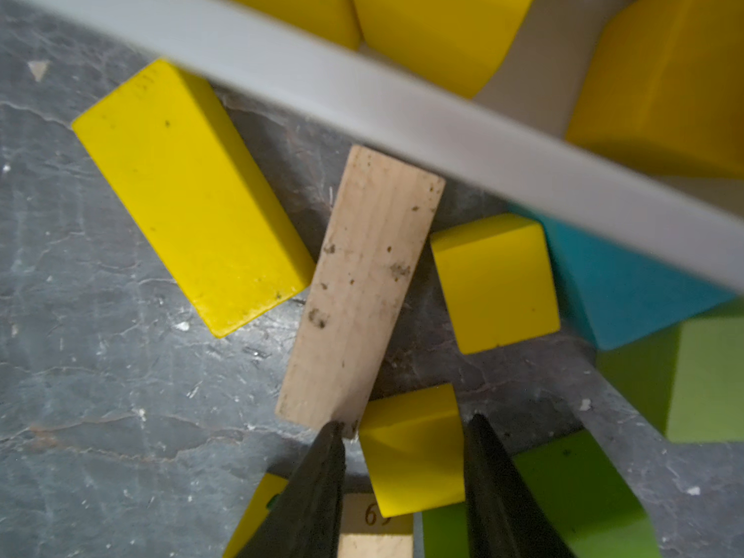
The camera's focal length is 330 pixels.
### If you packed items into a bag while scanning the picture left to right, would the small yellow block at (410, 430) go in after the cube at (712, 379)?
No

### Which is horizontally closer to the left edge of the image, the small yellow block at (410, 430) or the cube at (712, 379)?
The small yellow block

